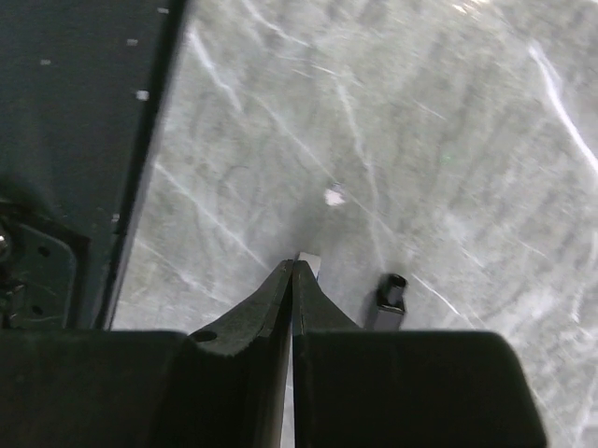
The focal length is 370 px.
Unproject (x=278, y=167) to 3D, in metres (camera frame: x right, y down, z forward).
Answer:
(-0.011, -0.021, 0.145)

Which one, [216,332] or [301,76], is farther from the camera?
[301,76]

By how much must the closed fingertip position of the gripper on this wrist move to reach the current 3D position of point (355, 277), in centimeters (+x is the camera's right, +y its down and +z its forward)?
(2.7, 0.6, 1.5)

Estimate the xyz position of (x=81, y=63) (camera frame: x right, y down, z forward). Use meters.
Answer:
(-0.082, -0.058, 0.132)

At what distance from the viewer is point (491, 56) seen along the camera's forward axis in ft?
0.387

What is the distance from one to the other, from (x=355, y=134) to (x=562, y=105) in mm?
69

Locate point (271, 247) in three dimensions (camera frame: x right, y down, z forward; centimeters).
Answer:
(-1.5, 1.1, 16.3)

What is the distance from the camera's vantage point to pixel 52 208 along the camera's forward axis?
0.165m

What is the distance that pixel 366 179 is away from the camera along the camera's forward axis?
0.468ft

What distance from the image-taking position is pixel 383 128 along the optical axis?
133 millimetres

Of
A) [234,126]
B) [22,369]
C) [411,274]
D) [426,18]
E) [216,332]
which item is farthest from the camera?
[411,274]

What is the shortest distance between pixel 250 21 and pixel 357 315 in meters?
0.130

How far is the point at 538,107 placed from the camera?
12.3 cm

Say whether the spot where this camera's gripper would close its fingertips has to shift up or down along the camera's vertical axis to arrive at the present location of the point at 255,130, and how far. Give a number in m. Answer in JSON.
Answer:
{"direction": "up", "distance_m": 0.053}

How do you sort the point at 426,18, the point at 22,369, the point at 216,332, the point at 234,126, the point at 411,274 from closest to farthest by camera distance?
the point at 22,369 < the point at 216,332 < the point at 426,18 < the point at 234,126 < the point at 411,274

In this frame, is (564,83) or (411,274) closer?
(564,83)

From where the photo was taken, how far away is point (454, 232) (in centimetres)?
14.8

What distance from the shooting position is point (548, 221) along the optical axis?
141 mm

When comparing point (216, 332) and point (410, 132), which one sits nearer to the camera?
point (216, 332)

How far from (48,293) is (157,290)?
5.6 cm

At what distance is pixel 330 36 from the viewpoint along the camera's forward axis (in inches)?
4.77

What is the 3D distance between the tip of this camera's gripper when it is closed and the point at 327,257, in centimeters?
1.9

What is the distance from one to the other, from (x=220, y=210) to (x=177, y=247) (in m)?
0.030

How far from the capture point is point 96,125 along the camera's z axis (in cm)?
14.3

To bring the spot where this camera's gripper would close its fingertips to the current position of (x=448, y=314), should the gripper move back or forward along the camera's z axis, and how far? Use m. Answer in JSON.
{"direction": "forward", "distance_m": 0.018}

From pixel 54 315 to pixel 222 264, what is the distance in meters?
0.099

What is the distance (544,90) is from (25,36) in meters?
0.180
